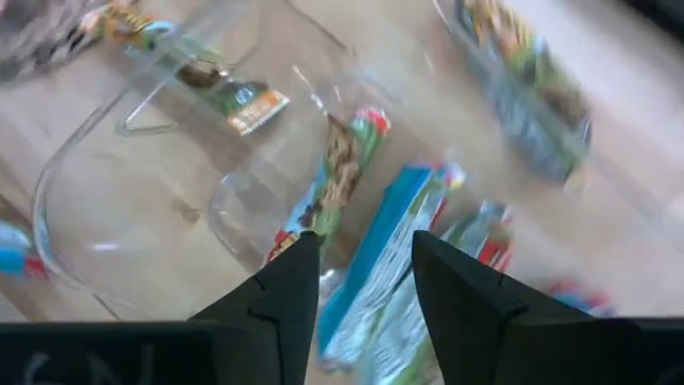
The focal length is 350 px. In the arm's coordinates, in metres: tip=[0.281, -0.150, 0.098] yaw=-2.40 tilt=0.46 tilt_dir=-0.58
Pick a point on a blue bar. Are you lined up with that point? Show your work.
Blue bar: at (376, 251)
Going straight down, the gripper lands at: (378, 236)
Offset right in the picture ≈ -0.002 m
Offset up in the picture ≈ -0.008 m
Picture right, in the arm's axes = (cos(yaw), sin(yaw)) = (cos(-2.40), sin(-2.40)) = (-0.737, -0.675)
Picture up, in the arm's axes = (-sin(yaw), cos(yaw)) = (0.675, -0.737)
Move = offset right * picture right + offset up * picture up = -0.002 * (-0.737, -0.675) + (-0.008) * (0.675, -0.737) = (-0.004, 0.007) m
Target = tip + move = (0.281, -0.150) + (-0.004, 0.007) = (0.277, -0.143) m
Distance to move = sqrt((-0.004)^2 + 0.007^2) = 0.008 m
Lined up (within 0.02 m)? 0.008 < 0.02, so yes
